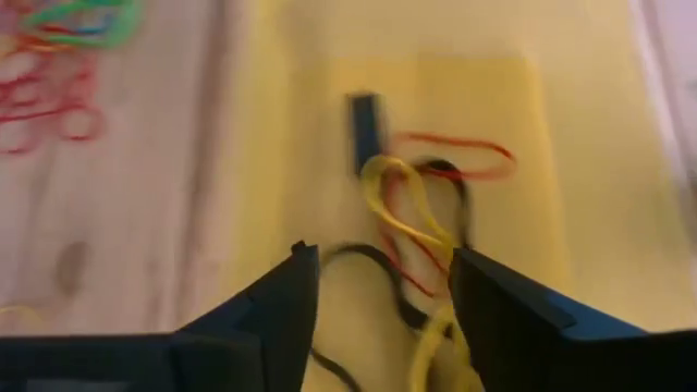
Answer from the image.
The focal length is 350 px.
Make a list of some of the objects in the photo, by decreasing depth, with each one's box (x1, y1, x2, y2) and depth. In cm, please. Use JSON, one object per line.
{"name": "yellow tray", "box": [229, 0, 697, 330], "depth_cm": 20.6}
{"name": "yellow rubber band", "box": [0, 305, 45, 327], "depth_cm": 19.8}
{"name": "black cable", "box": [310, 159, 472, 392], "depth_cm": 19.3}
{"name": "yellow rubber band", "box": [362, 156, 484, 392], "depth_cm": 18.7}

